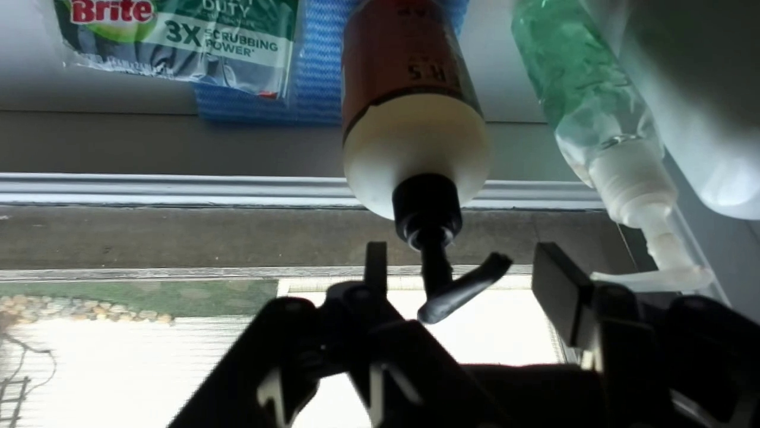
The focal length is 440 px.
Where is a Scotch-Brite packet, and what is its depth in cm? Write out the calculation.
Location: (217, 42)
Opposite edges: (65, 49), (293, 49)
Span in the image = 293 − 65 = 228 px
Physical span ≈ 12.3 cm
Distance = focal length × physical span ÷ span in the image = 440 × 12.3 ÷ 228 = 23.7 cm
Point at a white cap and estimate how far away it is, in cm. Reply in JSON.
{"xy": [632, 180], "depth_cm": 18.4}
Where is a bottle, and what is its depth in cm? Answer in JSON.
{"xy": [597, 113], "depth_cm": 19.6}
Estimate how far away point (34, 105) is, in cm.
29.3
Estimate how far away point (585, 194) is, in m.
0.304
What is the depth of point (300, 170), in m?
0.287
